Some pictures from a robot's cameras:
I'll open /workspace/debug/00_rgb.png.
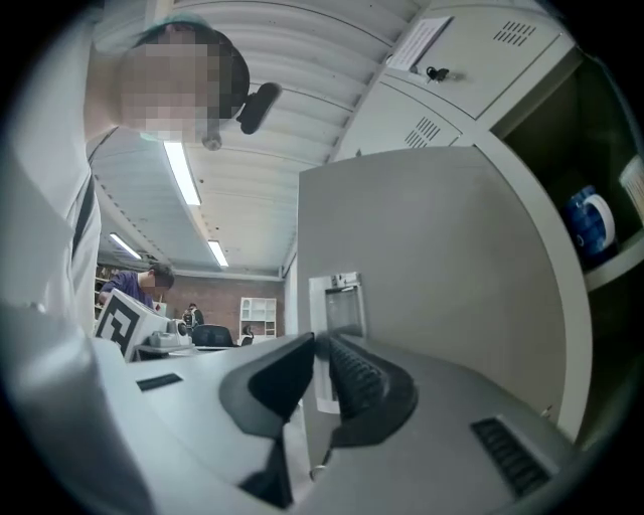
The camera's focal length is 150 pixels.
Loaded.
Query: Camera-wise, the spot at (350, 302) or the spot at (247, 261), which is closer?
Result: spot at (350, 302)
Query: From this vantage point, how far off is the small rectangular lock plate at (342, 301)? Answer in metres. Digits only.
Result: 0.12
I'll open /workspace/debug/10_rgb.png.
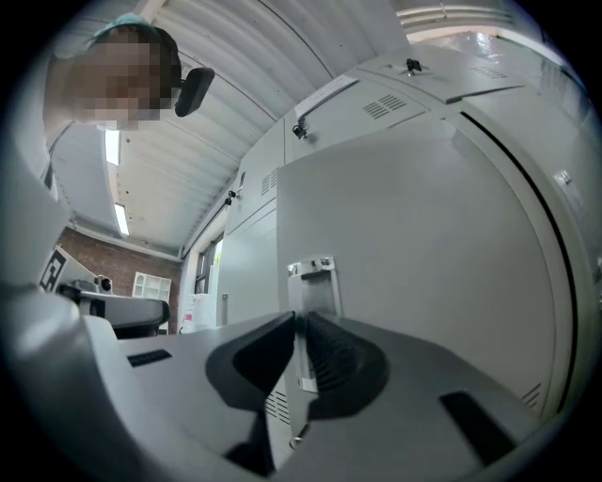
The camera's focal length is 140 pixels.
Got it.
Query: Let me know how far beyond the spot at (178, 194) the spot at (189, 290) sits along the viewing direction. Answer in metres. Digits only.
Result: 0.90
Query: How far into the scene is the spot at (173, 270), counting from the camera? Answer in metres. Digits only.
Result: 3.18
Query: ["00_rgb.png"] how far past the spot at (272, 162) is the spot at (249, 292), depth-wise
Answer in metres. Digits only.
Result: 2.63
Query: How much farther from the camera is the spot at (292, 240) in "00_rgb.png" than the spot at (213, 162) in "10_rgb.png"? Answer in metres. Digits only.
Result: 1.69
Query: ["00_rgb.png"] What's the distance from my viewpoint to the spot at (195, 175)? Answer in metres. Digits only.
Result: 1.49
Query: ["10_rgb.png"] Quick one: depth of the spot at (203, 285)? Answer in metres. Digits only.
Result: 2.67
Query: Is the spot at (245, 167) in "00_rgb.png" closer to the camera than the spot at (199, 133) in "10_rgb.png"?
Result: no
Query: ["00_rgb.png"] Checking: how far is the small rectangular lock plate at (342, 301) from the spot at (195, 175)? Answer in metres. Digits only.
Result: 2.45
